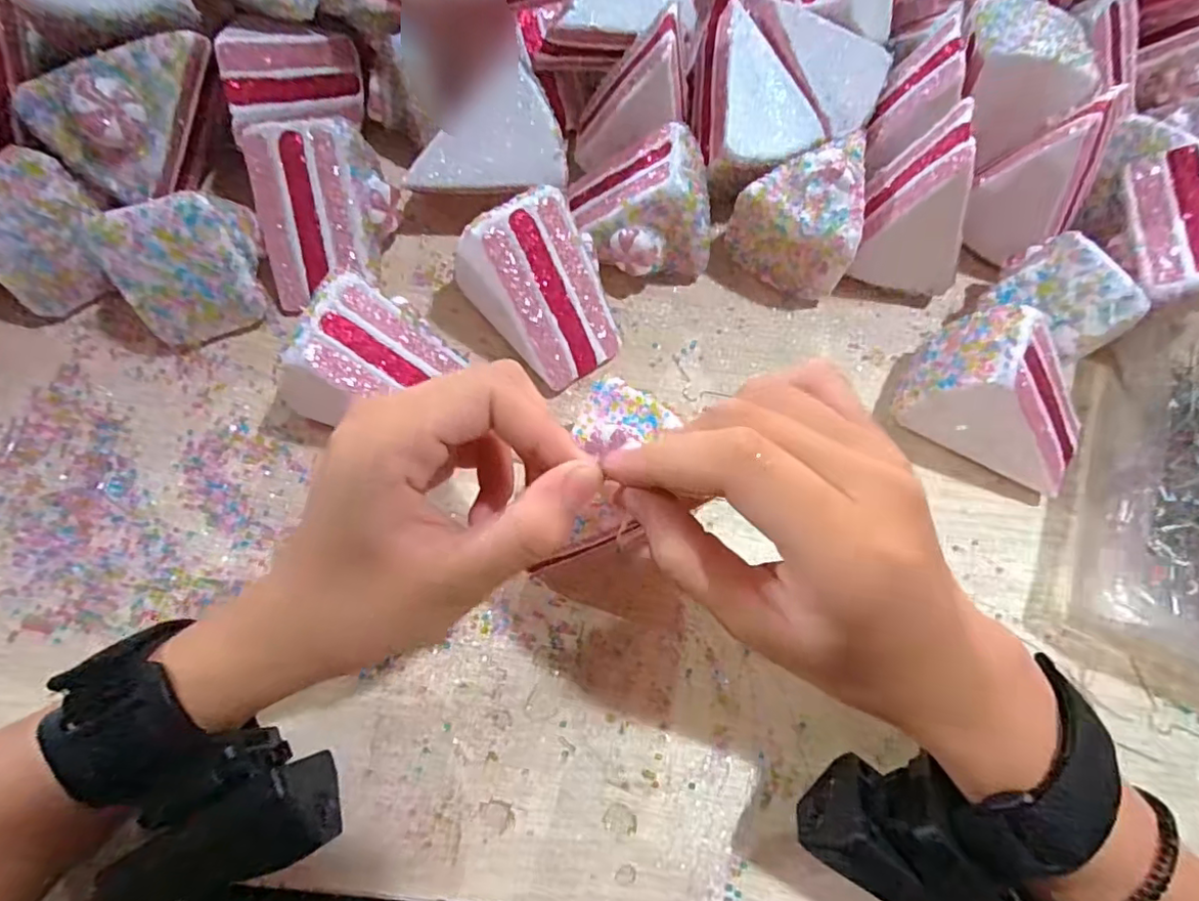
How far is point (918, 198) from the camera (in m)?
0.292
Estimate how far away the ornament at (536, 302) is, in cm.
29.6
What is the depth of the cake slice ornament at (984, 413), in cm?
29.1
